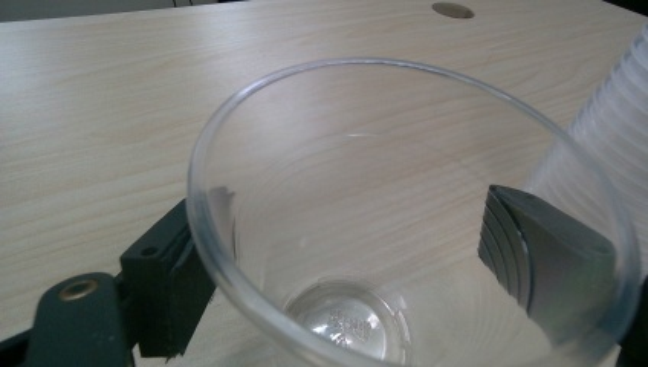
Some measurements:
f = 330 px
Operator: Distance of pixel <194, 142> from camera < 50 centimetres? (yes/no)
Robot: Yes
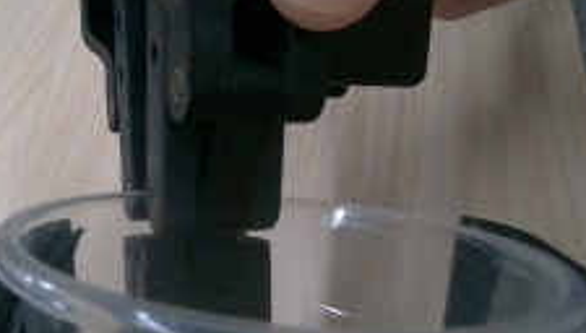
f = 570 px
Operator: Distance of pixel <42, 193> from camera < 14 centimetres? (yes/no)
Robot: No
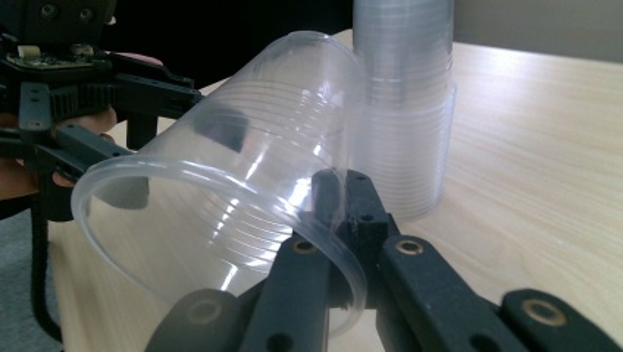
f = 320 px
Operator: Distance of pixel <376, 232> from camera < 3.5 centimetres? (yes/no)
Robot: No
